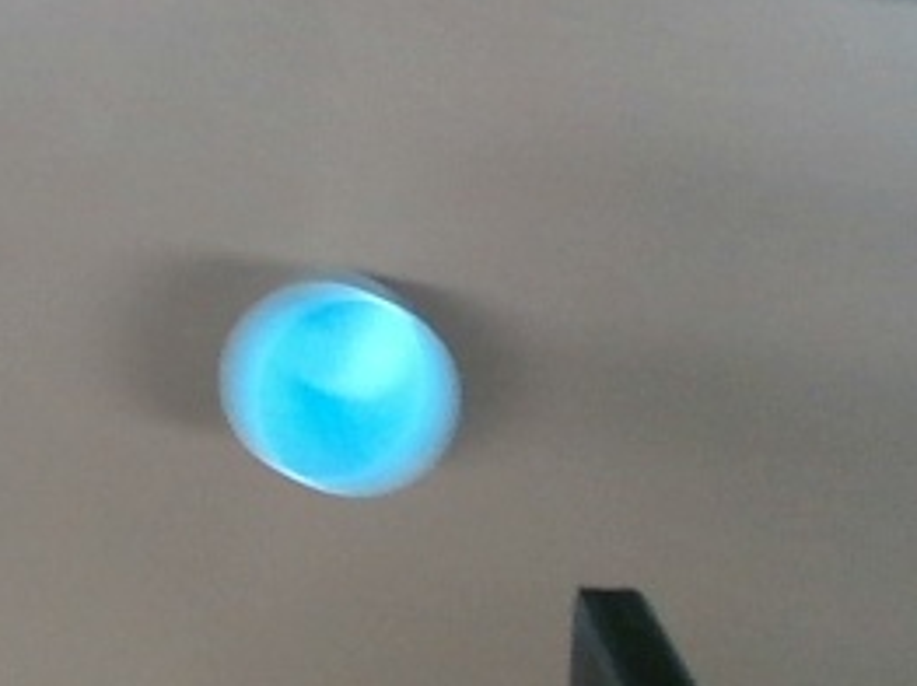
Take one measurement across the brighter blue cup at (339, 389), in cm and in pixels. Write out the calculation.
Real size ~ 8.8 cm
Edges: (339, 281), (339, 495)
Size in the image = 495 - 281 = 214 px
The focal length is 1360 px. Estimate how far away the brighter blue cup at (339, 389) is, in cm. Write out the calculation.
Distance from the camera = focal length * real size / size in the image = 1360 * 8.8 / 214 = 55.9 cm
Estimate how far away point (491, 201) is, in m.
0.576
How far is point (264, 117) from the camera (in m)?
0.575
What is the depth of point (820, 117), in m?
0.566
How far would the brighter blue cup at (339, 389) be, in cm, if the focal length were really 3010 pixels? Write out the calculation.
Distance from the camera = focal length * real size / size in the image = 3010 * 8.8 / 214 = 123.8 cm
